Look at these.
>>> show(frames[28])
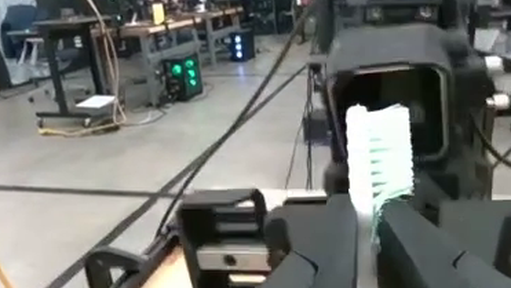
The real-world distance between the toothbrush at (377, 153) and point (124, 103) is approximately 15.9 feet.
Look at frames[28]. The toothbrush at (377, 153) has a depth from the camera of 0.3 feet.
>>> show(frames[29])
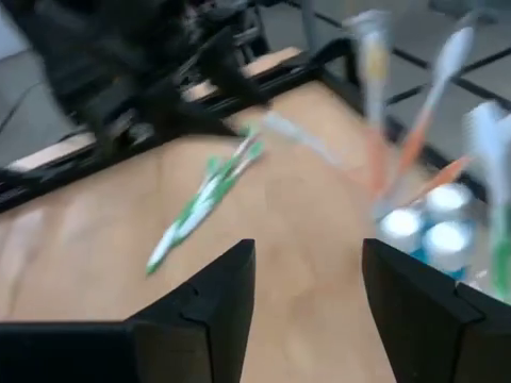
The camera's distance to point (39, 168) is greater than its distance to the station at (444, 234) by 1.3 feet.
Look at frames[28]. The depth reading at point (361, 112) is 0.3 feet.
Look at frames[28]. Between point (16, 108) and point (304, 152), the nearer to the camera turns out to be point (304, 152).
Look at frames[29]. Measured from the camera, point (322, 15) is 10.3 feet away.
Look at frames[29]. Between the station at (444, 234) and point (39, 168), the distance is 2.1 feet.
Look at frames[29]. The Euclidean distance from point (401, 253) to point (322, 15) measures 11.5 feet.
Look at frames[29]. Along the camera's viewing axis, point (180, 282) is 1.2 feet out.
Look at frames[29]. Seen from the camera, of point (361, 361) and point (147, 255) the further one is point (147, 255).
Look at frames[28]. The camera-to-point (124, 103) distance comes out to 15.5 feet.
